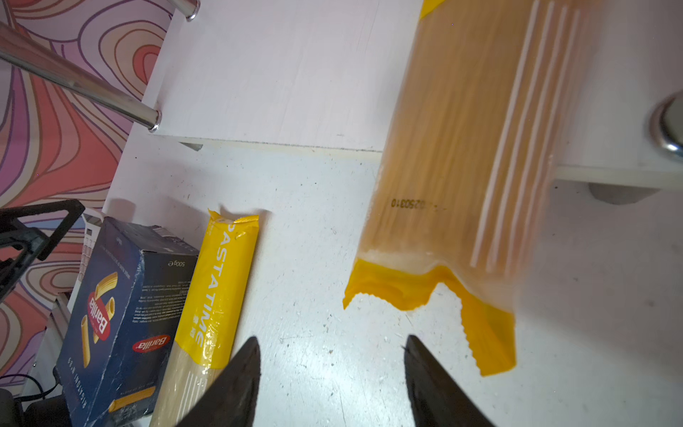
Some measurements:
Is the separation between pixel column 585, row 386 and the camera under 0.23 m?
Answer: Yes
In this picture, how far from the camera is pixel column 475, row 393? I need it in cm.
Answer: Approximately 15.9 cm.
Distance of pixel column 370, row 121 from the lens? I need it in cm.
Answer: Around 16.4 cm.
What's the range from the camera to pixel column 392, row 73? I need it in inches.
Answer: Roughly 6.4 in from the viewpoint.
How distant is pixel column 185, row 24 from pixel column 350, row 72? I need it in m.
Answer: The distance is about 0.317 m.
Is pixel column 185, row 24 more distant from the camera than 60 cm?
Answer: No
